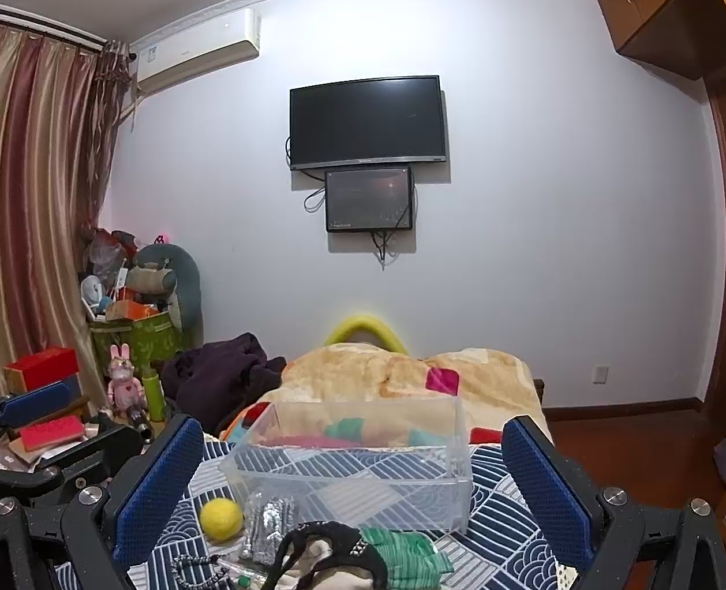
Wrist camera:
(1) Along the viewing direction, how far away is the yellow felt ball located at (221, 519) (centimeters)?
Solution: 29.1 cm
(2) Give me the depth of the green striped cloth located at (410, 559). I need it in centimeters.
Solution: 21.4 cm
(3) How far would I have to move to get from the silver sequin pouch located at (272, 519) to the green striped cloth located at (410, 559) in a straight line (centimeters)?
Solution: 13.1 cm
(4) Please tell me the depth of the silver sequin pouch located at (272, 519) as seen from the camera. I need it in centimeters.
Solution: 26.8 cm
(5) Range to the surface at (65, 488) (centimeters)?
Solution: 7.7 cm
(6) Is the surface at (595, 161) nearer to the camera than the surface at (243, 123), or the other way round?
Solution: The surface at (595, 161)
